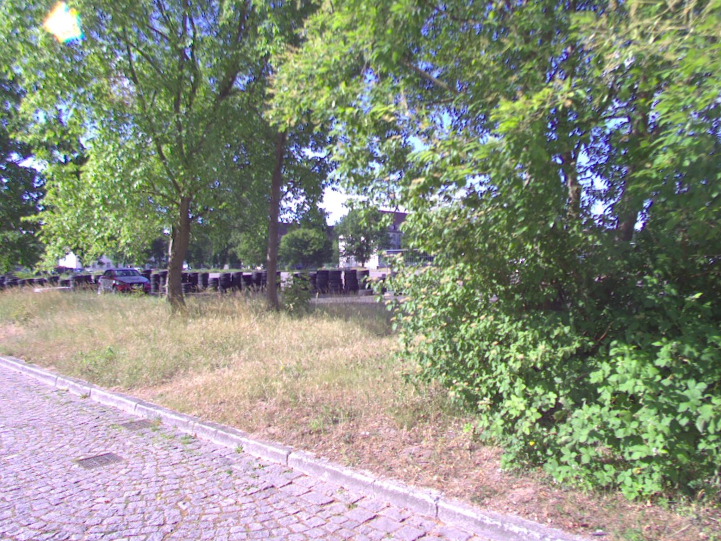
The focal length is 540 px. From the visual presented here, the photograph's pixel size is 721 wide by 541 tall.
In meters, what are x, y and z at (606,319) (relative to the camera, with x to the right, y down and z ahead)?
(1.86, 0.36, 4.10)

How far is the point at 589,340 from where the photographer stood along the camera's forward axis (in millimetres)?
3778

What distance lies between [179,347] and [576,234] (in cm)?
658

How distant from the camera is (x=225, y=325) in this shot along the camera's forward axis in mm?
10129

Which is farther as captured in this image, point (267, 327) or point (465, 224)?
point (267, 327)

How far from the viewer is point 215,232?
667 inches

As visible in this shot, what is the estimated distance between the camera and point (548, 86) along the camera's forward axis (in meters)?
2.31

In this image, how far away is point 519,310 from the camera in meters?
4.52

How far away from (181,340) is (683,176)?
27.0ft

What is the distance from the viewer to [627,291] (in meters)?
4.36

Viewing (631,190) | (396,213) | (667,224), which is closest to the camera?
(631,190)

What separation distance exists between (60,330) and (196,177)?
374 cm

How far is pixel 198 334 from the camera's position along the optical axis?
30.8 feet

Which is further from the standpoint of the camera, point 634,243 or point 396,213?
point 396,213

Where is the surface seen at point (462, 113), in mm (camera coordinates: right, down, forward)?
(542, -807, 2864)

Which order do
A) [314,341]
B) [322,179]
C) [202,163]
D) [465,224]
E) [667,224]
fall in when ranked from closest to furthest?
[465,224] → [667,224] → [314,341] → [202,163] → [322,179]

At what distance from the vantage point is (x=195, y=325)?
34.8 feet

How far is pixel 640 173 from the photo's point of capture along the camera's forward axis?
9.28ft

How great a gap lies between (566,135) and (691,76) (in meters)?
0.67

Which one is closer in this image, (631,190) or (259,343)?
(631,190)

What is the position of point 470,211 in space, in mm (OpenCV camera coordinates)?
(943, -491, 4627)

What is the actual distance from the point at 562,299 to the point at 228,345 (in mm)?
5314

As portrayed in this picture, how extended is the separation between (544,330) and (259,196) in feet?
37.2
